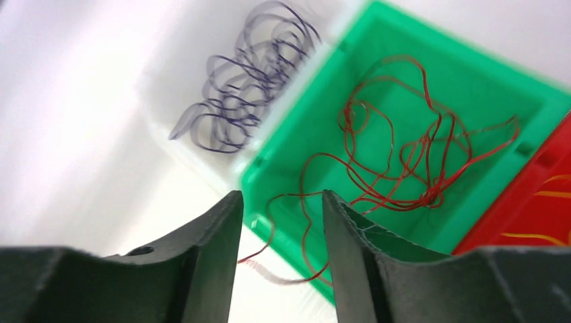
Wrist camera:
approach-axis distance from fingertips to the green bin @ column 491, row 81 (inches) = 2
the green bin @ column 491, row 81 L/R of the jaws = right
